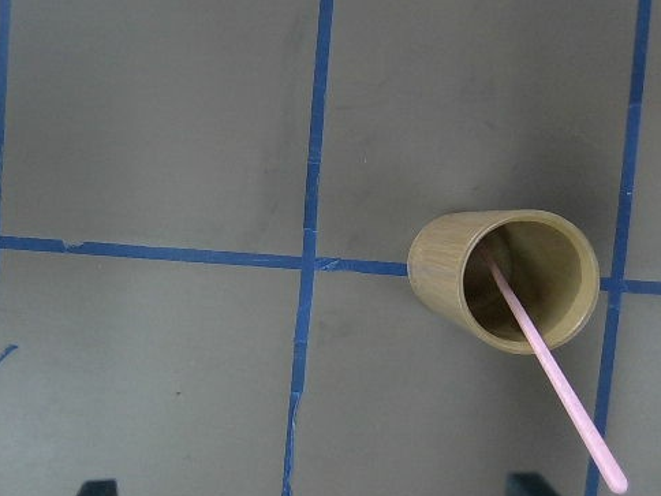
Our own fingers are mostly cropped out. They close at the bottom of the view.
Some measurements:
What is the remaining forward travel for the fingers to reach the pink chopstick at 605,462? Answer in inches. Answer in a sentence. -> The forward offset of the pink chopstick at 605,462 from the gripper's fingertips along the gripper's axis is 5.0 in.
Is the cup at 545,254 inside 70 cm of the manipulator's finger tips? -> yes
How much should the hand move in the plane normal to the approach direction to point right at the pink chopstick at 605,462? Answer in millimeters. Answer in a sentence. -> It's 147 mm right and 50 mm down in the gripper's frame.
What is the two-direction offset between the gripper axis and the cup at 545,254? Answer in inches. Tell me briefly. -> It's 6.7 in right and 1.3 in up.
